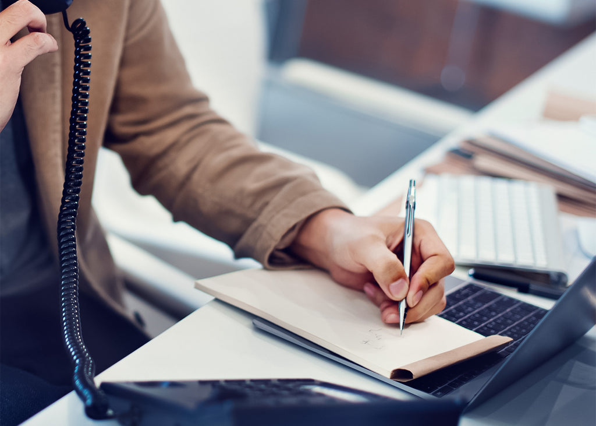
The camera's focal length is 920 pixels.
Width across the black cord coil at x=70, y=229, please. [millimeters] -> My estimate is 15 mm.
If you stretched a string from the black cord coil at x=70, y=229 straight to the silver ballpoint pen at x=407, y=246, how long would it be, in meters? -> Looks like 0.29 m.
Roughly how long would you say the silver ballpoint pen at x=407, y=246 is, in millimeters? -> 133 mm, roughly.
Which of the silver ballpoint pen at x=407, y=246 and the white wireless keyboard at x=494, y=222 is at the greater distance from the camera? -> Looks like the white wireless keyboard.
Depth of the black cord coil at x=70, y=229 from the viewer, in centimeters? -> It's 81 cm away.
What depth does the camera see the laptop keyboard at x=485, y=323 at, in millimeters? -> The depth is 809 mm.
